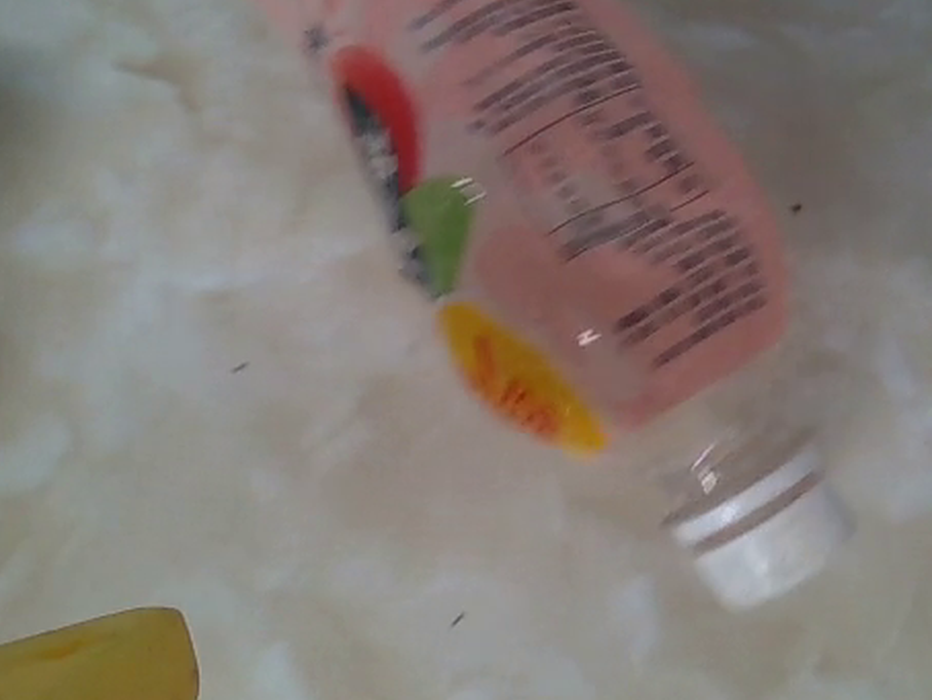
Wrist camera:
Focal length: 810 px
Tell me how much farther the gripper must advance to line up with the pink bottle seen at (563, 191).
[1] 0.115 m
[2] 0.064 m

2

